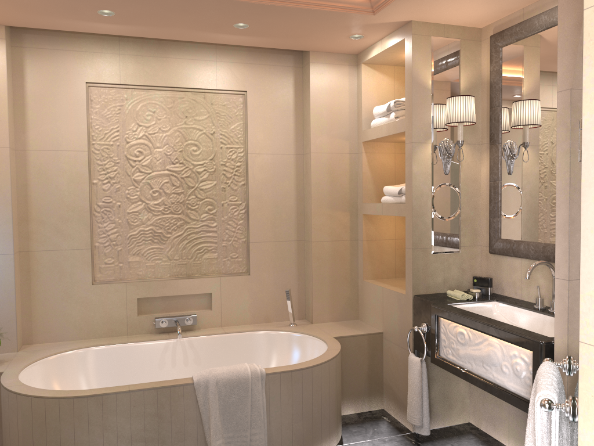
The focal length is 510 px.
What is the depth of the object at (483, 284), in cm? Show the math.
Endpoints: (472, 285), (492, 285)
Physical size ≈ 12.1 cm
Size in the image = 492 − 472 = 20 px
Depth = focal length × physical size / size in the image = 510 × 12.1 / 20 = 308.6 cm
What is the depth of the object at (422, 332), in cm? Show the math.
Endpoints: (426, 323), (421, 360)
Physical size ≈ 21.6 cm
Size in the image = √((426 − 421)² + (360 − 323)²) = 37 px
Depth = focal length × physical size / size in the image = 510 × 21.6 / 37 = 297.7 cm
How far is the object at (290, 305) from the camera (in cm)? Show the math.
Endpoints: (288, 289), (292, 326)
Physical size ≈ 26.6 cm
Size in the image = √((292 − 288)² + (326 − 289)²) = 37 px
Depth = focal length × physical size / size in the image = 510 × 26.6 / 37 = 366.6 cm
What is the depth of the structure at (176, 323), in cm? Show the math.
Endpoints: (155, 327), (196, 323)
Physical size ≈ 28.0 cm
Size in the image = √((196 − 155)² + (327 − 323)²) = 41 px
Depth = focal length × physical size / size in the image = 510 × 28.0 / 41 = 348.3 cm
